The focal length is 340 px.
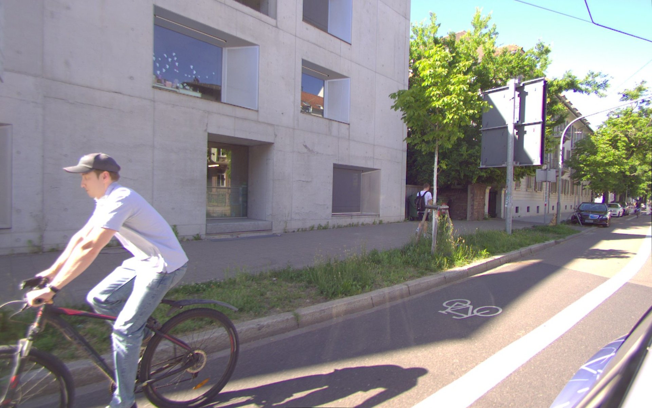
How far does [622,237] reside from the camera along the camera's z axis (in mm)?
14740

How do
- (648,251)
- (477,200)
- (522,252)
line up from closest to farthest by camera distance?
(522,252) → (648,251) → (477,200)

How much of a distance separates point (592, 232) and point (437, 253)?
572 inches

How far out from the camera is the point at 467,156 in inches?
690

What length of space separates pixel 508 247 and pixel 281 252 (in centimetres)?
620

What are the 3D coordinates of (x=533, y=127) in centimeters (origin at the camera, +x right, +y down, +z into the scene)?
(812, -267, 1292)

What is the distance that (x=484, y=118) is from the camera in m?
14.4

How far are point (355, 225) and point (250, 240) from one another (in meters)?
6.00

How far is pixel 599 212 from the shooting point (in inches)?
823

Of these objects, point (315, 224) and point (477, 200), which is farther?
point (477, 200)

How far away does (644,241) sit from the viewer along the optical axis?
42.2 feet

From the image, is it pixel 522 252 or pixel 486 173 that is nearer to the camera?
pixel 522 252

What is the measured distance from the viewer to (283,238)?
34.5ft

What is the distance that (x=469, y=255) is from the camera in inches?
318

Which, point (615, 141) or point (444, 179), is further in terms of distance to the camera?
point (615, 141)

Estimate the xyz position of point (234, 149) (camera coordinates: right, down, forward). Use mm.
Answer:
(-3546, -2003, 13783)

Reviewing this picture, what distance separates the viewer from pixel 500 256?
834 cm

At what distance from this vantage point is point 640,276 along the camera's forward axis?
21.8 feet

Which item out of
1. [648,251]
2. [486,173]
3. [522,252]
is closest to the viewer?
[522,252]

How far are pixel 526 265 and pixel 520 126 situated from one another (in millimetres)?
7508

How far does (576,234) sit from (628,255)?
21.7ft

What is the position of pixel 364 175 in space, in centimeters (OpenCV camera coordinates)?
(201, -111, 1588)

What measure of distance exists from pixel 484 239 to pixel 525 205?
1964 cm
